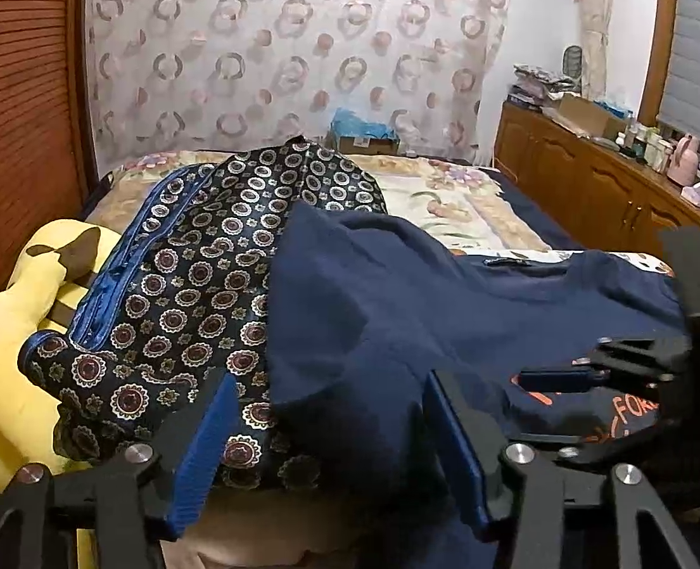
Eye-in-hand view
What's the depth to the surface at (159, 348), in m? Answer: It's roughly 0.180 meters from the lens.
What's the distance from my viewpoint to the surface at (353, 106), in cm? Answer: Around 193.2 centimeters.
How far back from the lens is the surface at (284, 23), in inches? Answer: Close to 62.8 inches.
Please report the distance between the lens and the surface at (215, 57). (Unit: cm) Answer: Approximately 161.1 centimeters.
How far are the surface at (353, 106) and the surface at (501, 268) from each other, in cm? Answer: Around 180.6 centimeters, point to point.
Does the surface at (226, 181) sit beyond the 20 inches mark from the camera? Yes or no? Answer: no
